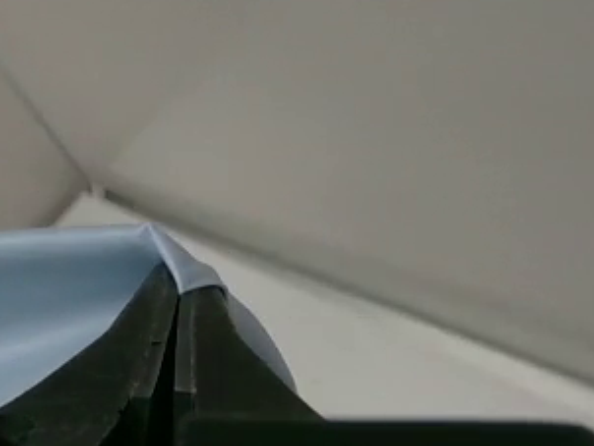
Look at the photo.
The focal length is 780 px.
Point (x=140, y=166) is how far from the camera (centimeters)?

71.5 cm

Could you work out the distance between point (x=199, y=431) and point (x=549, y=150) (centimeters)?

36.9 cm

How far away does point (x=563, y=256) sit from the point where this was shot (centimeters)?

44.0 cm

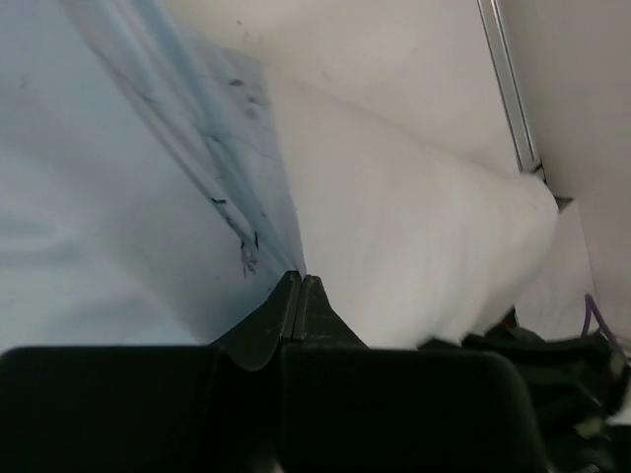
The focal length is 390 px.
Point (x=445, y=62) is how far from the camera (centimeters)?

45.7 cm

Could you work out the distance between point (x=622, y=168) and point (x=21, y=111) (centimeters)?

67.9 cm

How far away does point (x=410, y=47) sit from the point where this was shot (centimeters)?

43.1 cm

